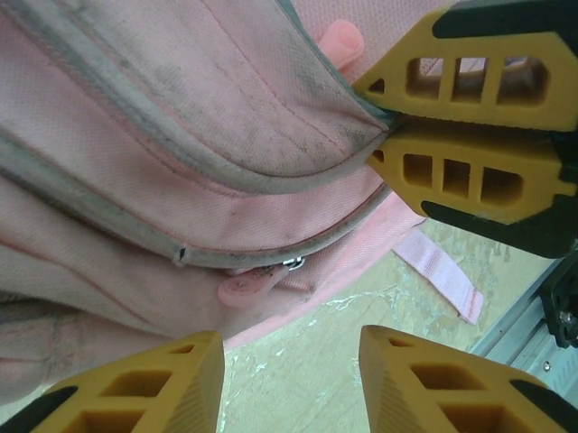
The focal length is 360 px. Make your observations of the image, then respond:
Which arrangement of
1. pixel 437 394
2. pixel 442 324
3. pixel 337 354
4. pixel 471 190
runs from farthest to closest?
pixel 442 324 > pixel 337 354 > pixel 471 190 > pixel 437 394

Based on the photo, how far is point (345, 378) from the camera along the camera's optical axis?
0.205 meters

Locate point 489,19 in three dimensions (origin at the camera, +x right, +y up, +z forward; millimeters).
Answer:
(37, 36, 63)

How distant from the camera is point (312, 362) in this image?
0.193 metres

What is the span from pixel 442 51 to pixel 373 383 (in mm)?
74

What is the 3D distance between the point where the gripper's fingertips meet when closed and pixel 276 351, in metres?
0.095

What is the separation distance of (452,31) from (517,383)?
6.7 centimetres

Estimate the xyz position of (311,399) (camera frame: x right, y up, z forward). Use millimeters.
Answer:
(14, -100, 192)

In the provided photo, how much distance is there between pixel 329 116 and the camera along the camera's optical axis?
0.096 m

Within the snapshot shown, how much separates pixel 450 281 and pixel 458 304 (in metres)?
0.020

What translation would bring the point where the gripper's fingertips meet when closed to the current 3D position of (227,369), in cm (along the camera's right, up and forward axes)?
(-3.0, -3.8, 7.4)

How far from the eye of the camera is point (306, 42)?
0.090m

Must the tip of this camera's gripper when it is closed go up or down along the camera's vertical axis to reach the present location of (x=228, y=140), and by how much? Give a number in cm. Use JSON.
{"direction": "up", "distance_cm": 5.4}

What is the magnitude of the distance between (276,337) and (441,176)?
5.01 inches

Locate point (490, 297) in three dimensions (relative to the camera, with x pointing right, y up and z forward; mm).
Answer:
(167, -66, 286)

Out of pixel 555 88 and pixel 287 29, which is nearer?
pixel 555 88

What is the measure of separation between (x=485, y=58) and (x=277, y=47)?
0.049 m

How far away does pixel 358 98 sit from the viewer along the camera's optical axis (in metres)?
0.093

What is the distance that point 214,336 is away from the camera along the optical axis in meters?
0.086

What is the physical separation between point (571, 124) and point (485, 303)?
25.9cm

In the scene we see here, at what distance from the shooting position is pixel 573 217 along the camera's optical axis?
0.222 ft

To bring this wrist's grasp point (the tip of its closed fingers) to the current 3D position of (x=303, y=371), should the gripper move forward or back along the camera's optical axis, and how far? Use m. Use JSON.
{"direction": "forward", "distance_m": 0.097}

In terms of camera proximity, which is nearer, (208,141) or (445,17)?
(445,17)

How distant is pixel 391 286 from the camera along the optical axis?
0.739ft

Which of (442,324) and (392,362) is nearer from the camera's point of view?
(392,362)

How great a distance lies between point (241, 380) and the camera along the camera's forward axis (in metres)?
0.171

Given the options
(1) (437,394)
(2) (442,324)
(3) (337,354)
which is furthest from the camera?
(2) (442,324)
